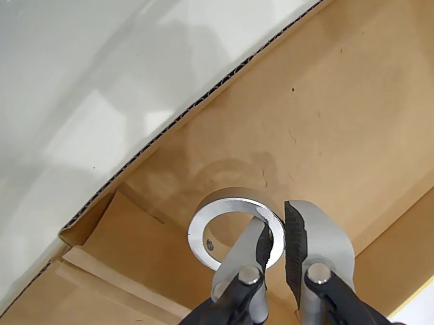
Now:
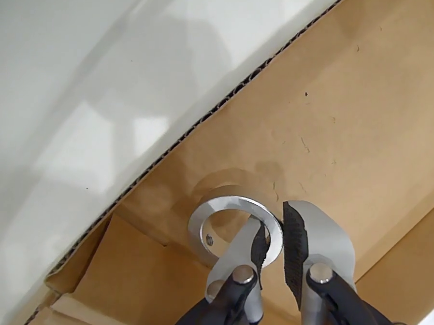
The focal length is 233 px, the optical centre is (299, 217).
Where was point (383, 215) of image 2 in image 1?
[368, 206]
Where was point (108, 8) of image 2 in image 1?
[119, 9]
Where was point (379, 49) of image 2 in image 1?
[362, 50]
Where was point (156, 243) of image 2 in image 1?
[155, 219]
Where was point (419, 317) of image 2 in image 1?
[399, 301]
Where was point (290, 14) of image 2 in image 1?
[280, 18]
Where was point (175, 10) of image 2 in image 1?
[177, 13]
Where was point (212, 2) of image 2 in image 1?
[210, 6]
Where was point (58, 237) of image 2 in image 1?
[66, 211]
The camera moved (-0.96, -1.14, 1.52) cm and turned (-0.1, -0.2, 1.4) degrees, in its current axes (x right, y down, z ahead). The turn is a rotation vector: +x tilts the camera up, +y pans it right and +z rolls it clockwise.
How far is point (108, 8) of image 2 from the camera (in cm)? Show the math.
Match in image 1: (119, 9)
Lens distortion: too large to triangulate
Estimated depth ≈ 9.3 cm
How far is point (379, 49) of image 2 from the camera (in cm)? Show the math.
Match in image 1: (362, 50)
Lens distortion: too large to triangulate
Estimated depth ≈ 14.5 cm
